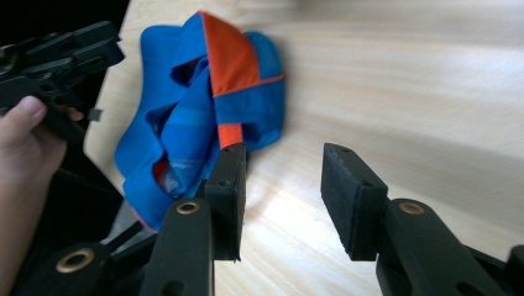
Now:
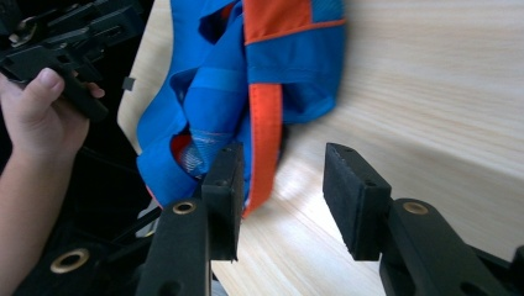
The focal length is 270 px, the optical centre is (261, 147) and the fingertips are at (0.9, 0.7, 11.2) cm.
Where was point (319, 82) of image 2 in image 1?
[267, 120]
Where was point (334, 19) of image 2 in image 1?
[275, 75]
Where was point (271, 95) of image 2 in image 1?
[234, 131]
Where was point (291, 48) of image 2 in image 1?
[246, 98]
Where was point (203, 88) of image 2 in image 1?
[179, 124]
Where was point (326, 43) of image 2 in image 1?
[270, 93]
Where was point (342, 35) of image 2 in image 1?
[282, 86]
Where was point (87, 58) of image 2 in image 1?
[68, 85]
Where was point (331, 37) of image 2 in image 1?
[274, 89]
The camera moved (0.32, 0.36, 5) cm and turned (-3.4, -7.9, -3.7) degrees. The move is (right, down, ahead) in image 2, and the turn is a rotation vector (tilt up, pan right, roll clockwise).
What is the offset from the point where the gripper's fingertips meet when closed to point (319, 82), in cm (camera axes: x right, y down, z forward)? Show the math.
Same point in image 1: (267, 120)
Lens distortion: small
Corrected for the turn = (267, 120) rotated by (3.4, 7.9, 3.7) degrees = (307, 105)
Parallax in y = 105 - 82 = 23 px
Pixels from centre = 105 - 147 = -42 px
Depth = (focal length · move down - pixels from centre · move ahead) / parallax = (270 · 0.36 - (-42) · 5) / 23 = (97.2 - (-210)) / 23 = 307.2 / 23 = 13.4 cm
Right of the camera = (x - centre x) · depth / focal length = (319 - 261) · 13.4 / 270 = 2.9 cm
Down from the camera = (y - centre y) · depth / focal length = (82 - 147) · 13.4 / 270 = -3.2 cm
Offset = (right, down, depth) - fingertips = (2.9, -3.2, 13.4) - (0.9, 0.7, 11.2) = (2.0, -3.9, 2.2) cm
Would the fingertips close on that exact spot? no
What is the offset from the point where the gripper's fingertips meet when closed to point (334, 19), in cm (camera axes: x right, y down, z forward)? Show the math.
Same point in image 1: (275, 75)
Lens distortion: small
Corrected for the turn = (275, 75) rotated by (3.4, 7.9, 3.7) degrees = (319, 58)
Parallax in y = 58 - 19 = 39 px
Pixels from centre = 58 - 147 = -89 px
Depth = (focal length · move down - pixels from centre · move ahead) / parallax = (270 · 0.36 - (-89) · 5) / 39 = (97.2 - (-445)) / 39 = 542.2 / 39 = 13.9 cm
Right of the camera = (x - centre x) · depth / focal length = (334 - 261) · 13.9 / 270 = 3.8 cm
Down from the camera = (y - centre y) · depth / focal length = (19 - 147) · 13.9 / 270 = -6.6 cm
Offset = (right, down, depth) - fingertips = (3.8, -6.6, 13.9) - (0.9, 0.7, 11.2) = (2.9, -7.3, 2.7) cm
Would the fingertips close on that exact spot? no
